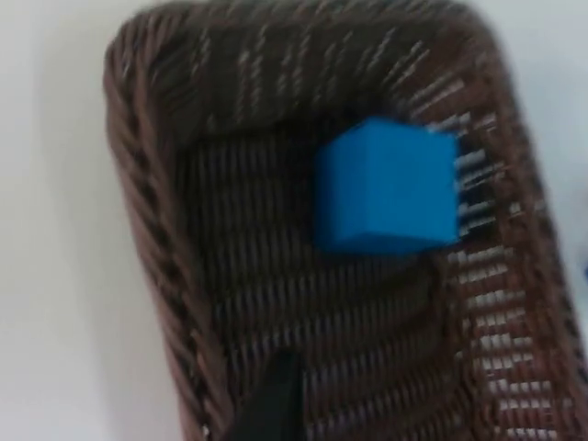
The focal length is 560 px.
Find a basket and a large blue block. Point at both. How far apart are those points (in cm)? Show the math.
Basket: pixel (148, 221), depth ≈ 20.0 cm
Large blue block: pixel (386, 186), depth ≈ 24.2 cm
Offset in the image plane ≈ 9.2 cm
Depth offset = 24.2 - 20.0 = 4.2 cm
Distance = sqrt(offset in the image plane^2 + depth offset^2) = sqrt(9.2^2 + 4.2^2) = 10.1 cm
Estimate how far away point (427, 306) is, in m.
0.312
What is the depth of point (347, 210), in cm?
24.7
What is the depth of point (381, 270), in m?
0.302
